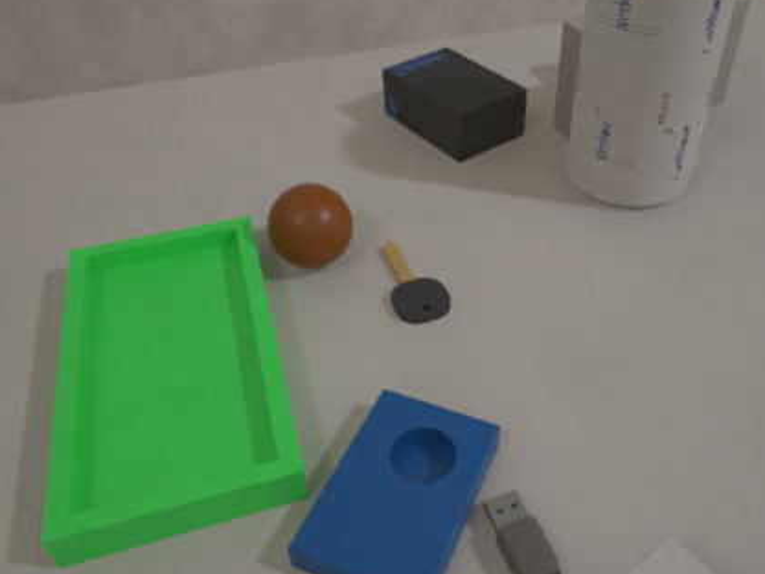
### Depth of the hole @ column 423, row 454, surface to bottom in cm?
1.0

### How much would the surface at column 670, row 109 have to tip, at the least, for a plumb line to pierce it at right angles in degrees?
90

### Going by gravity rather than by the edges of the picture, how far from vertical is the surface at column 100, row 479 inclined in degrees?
90

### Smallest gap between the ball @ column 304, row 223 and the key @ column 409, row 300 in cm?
1.7

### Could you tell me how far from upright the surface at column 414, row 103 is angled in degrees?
0

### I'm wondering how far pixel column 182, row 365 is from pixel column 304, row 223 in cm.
7.9

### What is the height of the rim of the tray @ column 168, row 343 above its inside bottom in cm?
0.9

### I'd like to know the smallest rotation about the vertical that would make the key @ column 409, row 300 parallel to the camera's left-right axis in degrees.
71

